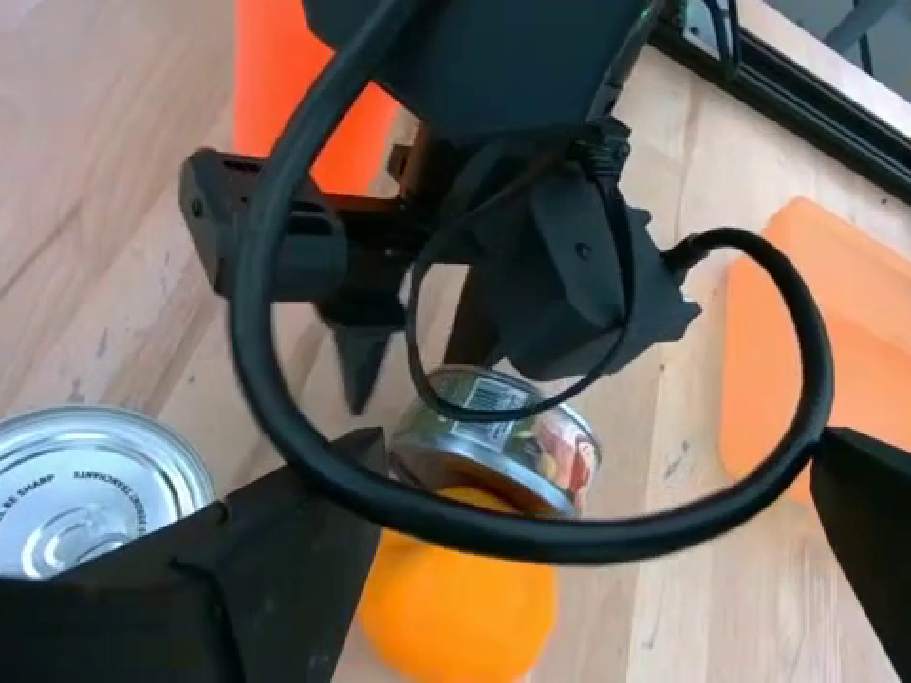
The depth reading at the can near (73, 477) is 19.9 centimetres.
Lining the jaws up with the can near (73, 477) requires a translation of 16.4 centimetres to the left and 5.5 centimetres down.
